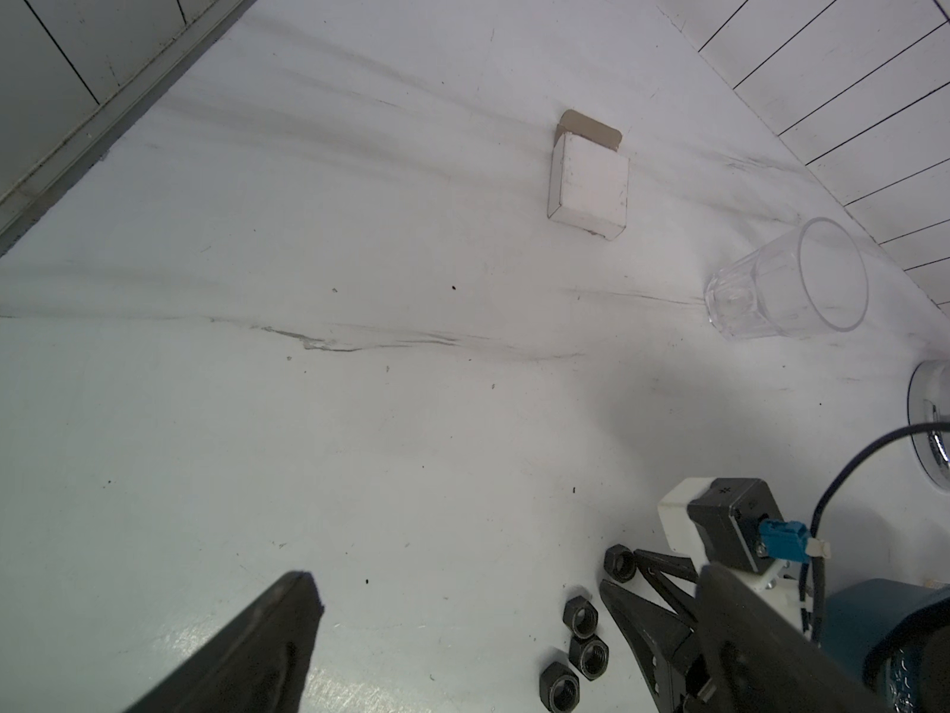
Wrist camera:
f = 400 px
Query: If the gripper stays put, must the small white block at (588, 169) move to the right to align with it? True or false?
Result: False.
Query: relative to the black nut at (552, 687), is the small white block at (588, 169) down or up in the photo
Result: Up.
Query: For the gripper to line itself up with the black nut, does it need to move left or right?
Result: Right.
